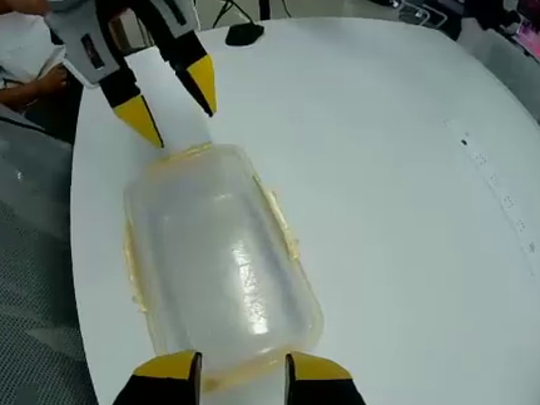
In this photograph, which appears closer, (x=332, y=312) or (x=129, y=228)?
(x=332, y=312)

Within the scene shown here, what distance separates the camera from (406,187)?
0.30 meters

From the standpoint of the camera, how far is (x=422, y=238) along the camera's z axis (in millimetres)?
262

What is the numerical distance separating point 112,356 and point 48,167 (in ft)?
0.92

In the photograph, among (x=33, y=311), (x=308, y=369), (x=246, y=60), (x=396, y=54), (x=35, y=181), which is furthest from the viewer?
(x=396, y=54)

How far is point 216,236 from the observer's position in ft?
0.84

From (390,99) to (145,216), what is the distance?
407 mm

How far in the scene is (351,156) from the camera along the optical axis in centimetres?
31.6

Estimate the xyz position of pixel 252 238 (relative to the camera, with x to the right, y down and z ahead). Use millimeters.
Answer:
(-17, 36, 256)

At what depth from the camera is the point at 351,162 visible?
0.31 m

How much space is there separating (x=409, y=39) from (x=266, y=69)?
49.8 centimetres

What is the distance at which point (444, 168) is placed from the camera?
318 millimetres

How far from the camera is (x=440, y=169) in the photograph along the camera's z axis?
1.038 feet

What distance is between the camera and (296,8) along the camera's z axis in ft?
7.56

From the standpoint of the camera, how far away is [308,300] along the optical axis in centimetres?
22.7

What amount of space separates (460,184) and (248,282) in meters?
0.32

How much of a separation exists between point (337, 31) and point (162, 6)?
538mm

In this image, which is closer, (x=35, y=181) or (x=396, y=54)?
(x=35, y=181)

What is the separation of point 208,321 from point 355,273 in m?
0.14

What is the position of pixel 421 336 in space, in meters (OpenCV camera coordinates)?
(0.157, 0.128, 0.208)

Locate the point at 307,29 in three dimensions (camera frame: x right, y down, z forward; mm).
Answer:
(99, -408, 522)

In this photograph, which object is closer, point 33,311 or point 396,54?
point 33,311

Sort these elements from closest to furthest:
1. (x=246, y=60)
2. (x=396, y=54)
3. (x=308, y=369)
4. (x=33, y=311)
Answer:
(x=308, y=369), (x=33, y=311), (x=246, y=60), (x=396, y=54)
